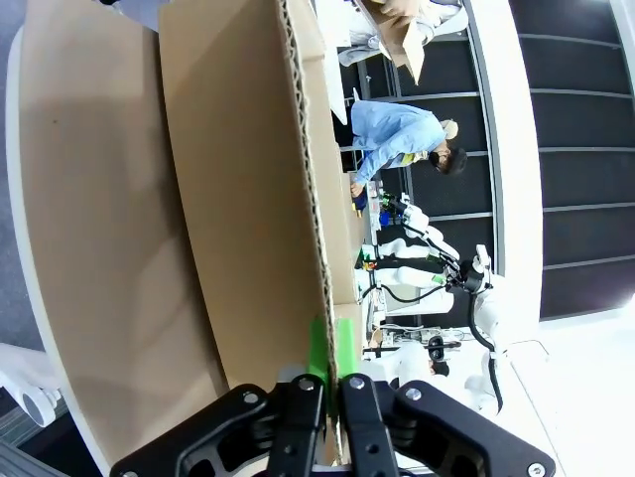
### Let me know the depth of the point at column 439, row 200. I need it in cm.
It's 482.5 cm away.

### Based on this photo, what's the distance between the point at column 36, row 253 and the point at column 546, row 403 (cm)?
Somewhere around 481.4 cm.

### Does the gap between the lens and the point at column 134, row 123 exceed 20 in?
No

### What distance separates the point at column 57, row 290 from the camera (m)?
The depth is 0.145 m.

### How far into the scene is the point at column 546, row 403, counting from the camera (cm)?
Estimated at 344.0 cm.

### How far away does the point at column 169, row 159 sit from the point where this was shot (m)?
0.253 m.

